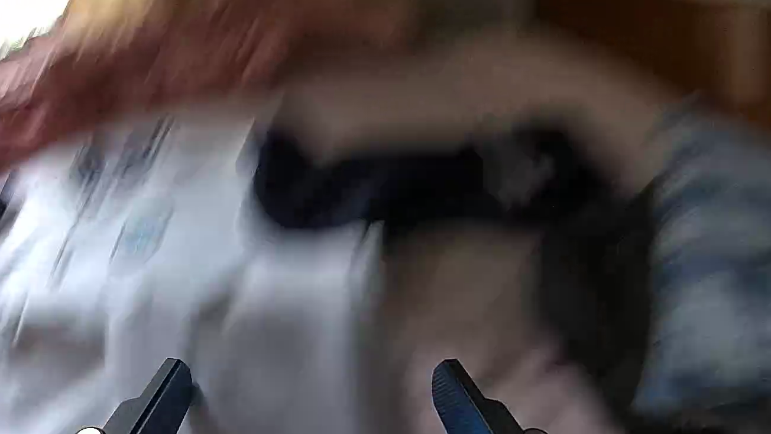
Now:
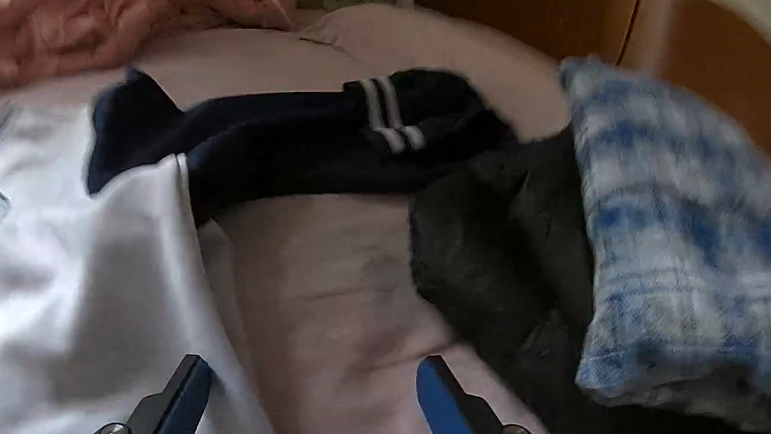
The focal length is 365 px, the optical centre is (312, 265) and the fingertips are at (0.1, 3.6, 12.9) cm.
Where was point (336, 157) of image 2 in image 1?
[462, 202]
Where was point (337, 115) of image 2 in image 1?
[460, 164]
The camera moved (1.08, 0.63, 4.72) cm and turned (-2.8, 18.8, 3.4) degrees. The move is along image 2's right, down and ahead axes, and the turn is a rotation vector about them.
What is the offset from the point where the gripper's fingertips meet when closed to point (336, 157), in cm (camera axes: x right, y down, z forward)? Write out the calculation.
Match in image 1: (462, 202)
Lens distortion: too large to triangulate
Depth by eye ≈ 27.1 cm
Right of the camera ≈ 1.8 cm
Down from the camera ≈ -8.3 cm
Offset = (right, down, depth) - fingertips = (1.8, -8.3, 27.1) - (0.1, 3.6, 12.9) = (1.7, -11.9, 14.2) cm
Is that point where the fingertips would close? no
